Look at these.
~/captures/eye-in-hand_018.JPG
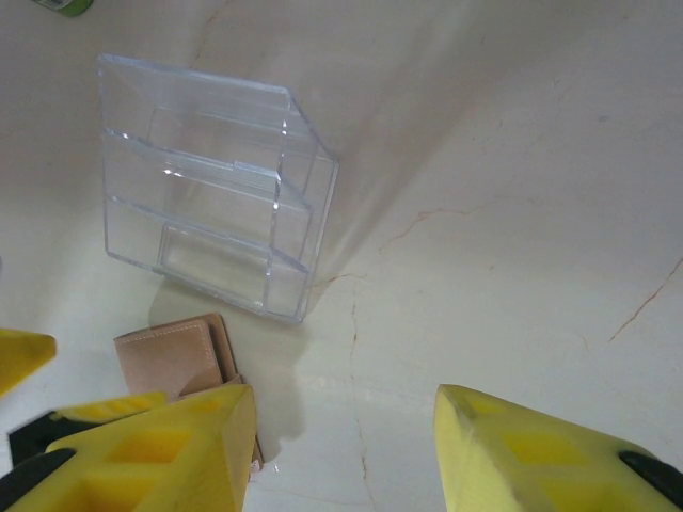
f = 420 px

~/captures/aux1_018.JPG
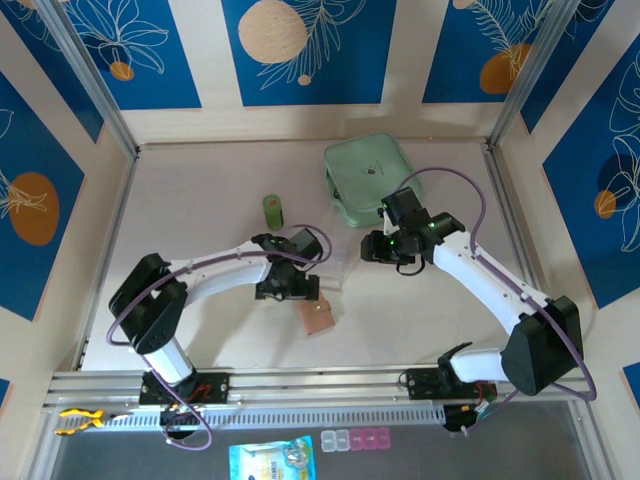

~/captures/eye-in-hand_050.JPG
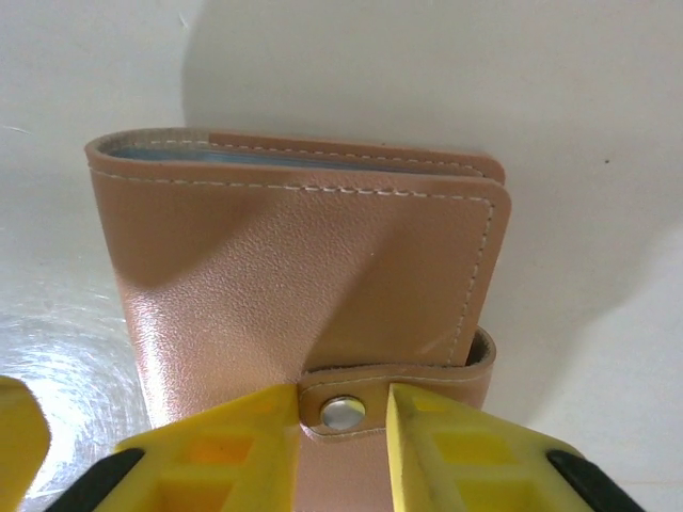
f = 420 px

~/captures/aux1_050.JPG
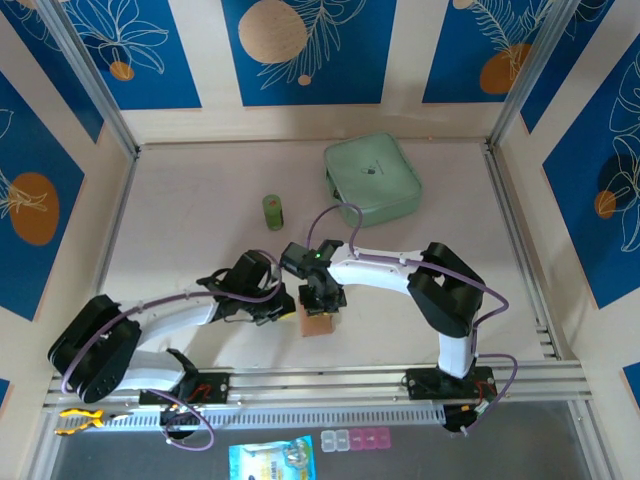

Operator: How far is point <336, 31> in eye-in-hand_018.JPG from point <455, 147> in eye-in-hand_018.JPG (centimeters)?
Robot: 8.7
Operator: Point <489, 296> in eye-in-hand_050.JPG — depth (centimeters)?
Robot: 9.7
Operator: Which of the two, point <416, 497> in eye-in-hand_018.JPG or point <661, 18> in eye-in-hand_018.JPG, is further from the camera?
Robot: point <416, 497> in eye-in-hand_018.JPG
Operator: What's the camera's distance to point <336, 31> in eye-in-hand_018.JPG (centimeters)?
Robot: 21.6
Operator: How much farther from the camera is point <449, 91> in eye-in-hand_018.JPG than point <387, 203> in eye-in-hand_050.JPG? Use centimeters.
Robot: 13.1
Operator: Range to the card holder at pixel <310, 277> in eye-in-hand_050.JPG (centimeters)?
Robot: 7.6
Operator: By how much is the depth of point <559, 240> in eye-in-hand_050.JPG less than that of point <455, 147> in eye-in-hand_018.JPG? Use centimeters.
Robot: 11.4
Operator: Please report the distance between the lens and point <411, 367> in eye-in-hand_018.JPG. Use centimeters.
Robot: 22.2
